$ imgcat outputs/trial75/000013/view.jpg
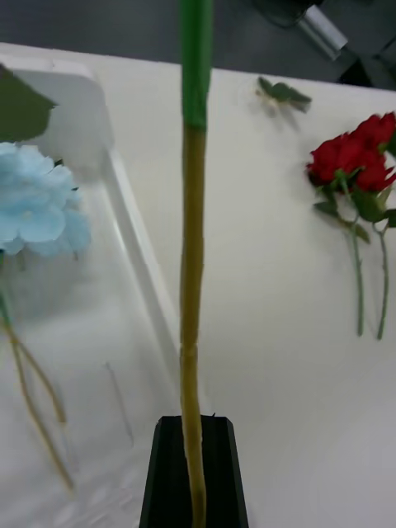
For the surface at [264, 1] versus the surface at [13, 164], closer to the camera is the surface at [13, 164].
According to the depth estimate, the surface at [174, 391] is 0.316 metres from the camera.
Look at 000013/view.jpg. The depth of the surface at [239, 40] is 1.971 metres.
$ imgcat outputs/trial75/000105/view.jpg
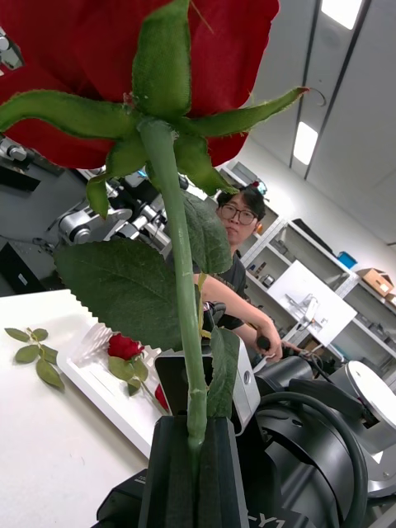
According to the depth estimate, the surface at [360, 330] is 5.098 metres from the camera.
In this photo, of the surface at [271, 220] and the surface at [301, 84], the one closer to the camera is the surface at [301, 84].
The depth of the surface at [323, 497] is 0.159 metres.
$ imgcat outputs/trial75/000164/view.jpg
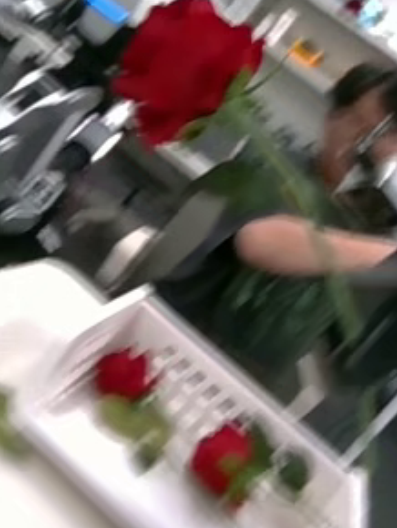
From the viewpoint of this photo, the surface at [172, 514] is 0.789 metres away.
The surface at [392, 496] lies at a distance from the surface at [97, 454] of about 3.049 metres.
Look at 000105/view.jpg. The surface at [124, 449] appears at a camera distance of 0.561 metres.
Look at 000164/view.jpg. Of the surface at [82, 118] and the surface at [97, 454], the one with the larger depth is the surface at [82, 118].
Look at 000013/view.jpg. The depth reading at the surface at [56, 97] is 0.270 metres.
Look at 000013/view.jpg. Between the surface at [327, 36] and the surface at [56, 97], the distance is 2.688 metres.
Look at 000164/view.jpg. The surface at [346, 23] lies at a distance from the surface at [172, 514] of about 5.476 metres.
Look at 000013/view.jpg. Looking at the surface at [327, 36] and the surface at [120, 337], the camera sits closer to the surface at [120, 337].
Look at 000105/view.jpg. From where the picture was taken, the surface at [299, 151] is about 4.881 metres away.
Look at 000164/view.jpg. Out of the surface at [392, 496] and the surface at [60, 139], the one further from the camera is the surface at [392, 496].
